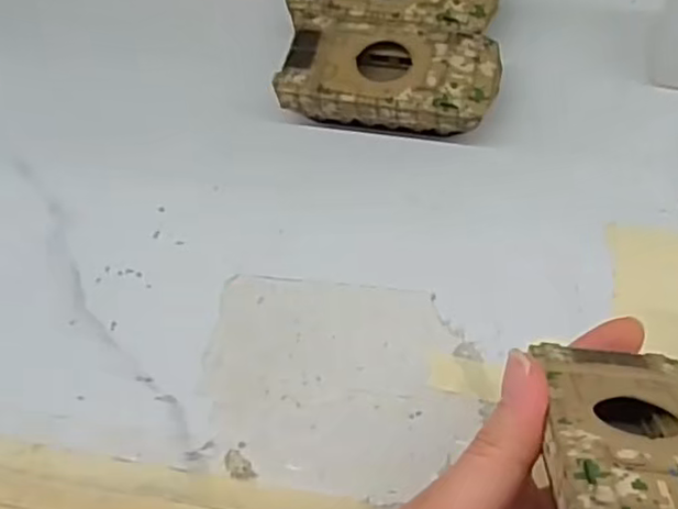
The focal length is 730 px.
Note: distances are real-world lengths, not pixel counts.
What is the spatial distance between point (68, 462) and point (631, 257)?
24.0 centimetres

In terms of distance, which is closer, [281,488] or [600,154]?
[281,488]

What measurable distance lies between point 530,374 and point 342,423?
0.362 ft

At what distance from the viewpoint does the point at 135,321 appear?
32.4cm

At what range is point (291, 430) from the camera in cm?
28.7

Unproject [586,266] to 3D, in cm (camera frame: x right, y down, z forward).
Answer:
(10.5, 0.5, 29.8)

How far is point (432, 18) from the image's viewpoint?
348 mm

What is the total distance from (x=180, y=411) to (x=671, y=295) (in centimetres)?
20.4

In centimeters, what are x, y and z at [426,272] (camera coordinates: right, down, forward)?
(3.8, 0.8, 30.9)

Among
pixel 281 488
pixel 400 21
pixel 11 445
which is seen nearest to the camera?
pixel 281 488

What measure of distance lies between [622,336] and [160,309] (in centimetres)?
19.2

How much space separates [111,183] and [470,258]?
0.174 metres

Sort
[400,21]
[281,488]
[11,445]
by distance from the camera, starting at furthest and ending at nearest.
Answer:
[400,21]
[11,445]
[281,488]

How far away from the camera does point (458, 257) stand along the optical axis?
12.23 inches

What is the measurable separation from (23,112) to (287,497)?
0.248 metres

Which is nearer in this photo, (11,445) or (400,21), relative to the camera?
(11,445)

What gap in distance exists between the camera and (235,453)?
28.6 cm

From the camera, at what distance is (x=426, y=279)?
1.009 feet

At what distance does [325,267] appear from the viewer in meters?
0.320

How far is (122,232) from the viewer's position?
346 mm

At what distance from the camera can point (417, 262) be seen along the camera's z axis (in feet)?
1.028

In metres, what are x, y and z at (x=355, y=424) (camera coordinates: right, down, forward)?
(0.007, 0.067, 0.282)
